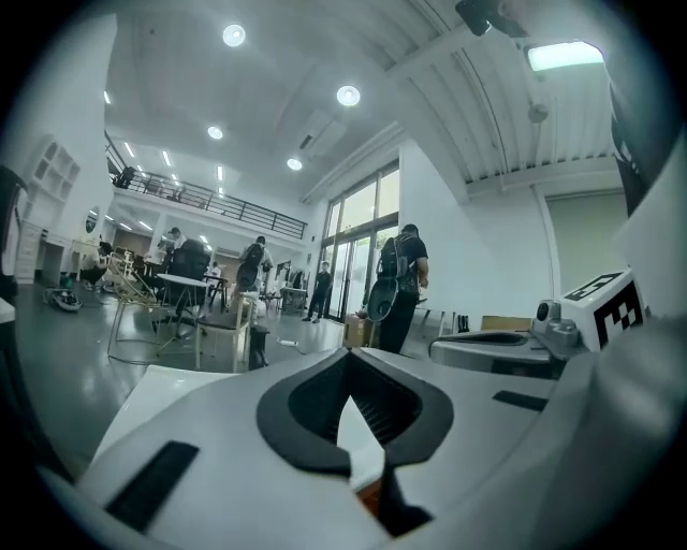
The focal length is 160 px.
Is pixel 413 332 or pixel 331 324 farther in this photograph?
pixel 331 324

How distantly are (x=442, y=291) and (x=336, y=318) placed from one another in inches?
118.34

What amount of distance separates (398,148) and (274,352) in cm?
494.0

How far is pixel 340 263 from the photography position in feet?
15.68

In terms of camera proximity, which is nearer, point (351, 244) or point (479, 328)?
point (479, 328)

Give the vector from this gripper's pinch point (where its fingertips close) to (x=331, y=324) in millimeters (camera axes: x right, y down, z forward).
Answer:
(-348, 1241, 3770)

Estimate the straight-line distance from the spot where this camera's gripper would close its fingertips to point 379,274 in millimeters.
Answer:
1671

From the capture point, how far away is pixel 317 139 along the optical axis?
3944mm

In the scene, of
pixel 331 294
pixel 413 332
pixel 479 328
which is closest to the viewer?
pixel 479 328

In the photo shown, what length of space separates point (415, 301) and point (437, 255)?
1.15 m

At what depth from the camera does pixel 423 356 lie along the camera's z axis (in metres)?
2.05

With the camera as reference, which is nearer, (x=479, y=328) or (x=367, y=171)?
(x=479, y=328)

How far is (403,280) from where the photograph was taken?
157.0 cm

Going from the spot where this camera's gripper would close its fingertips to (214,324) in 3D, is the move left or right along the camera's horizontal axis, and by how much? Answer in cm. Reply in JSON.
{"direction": "left", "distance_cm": 95.7}

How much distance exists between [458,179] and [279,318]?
14.100 feet

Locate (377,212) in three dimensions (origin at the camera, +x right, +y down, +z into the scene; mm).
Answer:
(833, -1557, 4002)

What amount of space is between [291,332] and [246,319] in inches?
56.76

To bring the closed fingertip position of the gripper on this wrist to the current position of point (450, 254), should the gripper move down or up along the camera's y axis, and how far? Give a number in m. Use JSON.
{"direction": "up", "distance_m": 0.326}

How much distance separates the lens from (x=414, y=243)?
160.3 cm

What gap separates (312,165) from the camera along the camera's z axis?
5.09 m

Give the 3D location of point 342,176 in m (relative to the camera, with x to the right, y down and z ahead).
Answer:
(-0.067, -3.179, 4.930)

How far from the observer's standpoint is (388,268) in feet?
5.48

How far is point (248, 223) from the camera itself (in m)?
4.99

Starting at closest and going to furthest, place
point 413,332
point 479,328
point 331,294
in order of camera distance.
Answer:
1. point 479,328
2. point 413,332
3. point 331,294

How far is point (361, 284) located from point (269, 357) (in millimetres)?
2824

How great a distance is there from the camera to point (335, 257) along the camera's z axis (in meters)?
5.00

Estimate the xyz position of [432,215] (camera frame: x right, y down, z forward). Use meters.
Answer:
(1.472, -0.967, 2.476)
